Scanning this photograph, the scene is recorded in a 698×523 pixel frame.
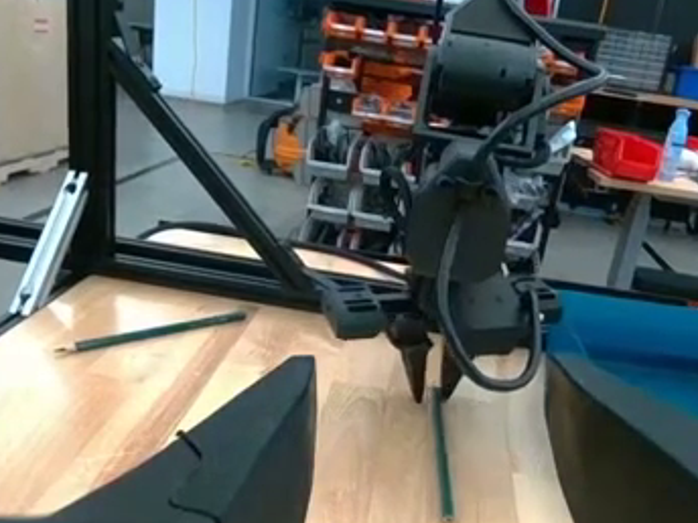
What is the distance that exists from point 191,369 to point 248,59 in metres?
5.191

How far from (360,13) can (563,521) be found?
81.10 inches

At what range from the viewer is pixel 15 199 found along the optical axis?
337.4 centimetres

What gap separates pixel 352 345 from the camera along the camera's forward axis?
59.8 cm

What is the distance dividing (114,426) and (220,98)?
5.267 meters

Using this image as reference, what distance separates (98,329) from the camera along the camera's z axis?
570 millimetres

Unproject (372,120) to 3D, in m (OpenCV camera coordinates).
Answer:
(0.078, -0.464, 2.175)

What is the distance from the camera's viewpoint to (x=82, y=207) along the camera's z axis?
0.645 metres

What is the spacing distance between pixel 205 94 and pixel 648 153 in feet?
13.458

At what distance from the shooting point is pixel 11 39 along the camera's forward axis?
3441 millimetres

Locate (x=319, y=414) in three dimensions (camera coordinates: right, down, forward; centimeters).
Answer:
(-2.1, 11.4, 48.9)

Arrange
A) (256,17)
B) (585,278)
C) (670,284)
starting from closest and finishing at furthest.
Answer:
1. (670,284)
2. (585,278)
3. (256,17)

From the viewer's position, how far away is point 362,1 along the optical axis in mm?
2163

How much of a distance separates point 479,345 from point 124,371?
273 millimetres

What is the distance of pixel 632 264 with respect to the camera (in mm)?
2484

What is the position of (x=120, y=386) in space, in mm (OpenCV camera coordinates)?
(-170, 93, 493)

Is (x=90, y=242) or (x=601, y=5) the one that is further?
(x=601, y=5)

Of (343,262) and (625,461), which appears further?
(343,262)

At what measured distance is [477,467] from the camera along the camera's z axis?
0.449m

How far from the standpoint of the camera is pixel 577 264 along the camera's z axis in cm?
318.3

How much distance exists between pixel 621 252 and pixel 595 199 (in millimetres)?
1535

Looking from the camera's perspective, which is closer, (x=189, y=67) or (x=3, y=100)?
(x=3, y=100)

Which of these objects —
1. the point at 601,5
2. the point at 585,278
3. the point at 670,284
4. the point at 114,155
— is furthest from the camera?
the point at 601,5
